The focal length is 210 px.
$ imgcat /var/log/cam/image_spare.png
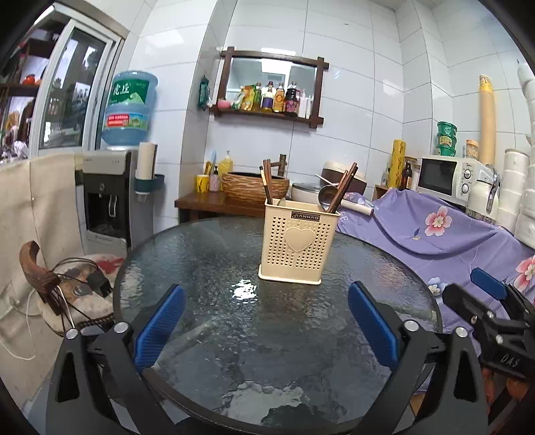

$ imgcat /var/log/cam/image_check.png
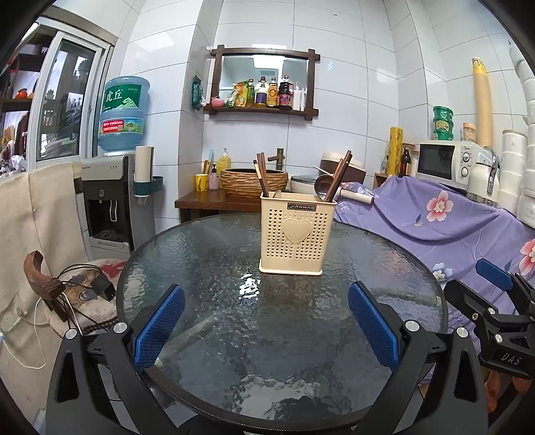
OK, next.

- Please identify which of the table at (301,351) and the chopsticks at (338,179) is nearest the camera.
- the table
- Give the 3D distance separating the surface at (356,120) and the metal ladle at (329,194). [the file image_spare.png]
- 48.9 inches
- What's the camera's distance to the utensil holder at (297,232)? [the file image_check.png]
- 15.1 inches
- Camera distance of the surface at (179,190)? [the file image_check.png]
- 41.0 inches
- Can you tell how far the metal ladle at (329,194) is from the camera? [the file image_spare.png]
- 15.9 inches
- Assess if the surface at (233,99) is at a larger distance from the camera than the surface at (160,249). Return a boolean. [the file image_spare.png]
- true
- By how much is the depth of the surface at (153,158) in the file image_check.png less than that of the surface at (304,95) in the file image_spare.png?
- 7.7 inches
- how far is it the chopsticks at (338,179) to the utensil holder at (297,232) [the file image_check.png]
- 5.4 inches
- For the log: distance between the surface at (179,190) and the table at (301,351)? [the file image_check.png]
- 40.5 inches
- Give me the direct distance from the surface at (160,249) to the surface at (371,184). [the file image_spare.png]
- 58.2 inches
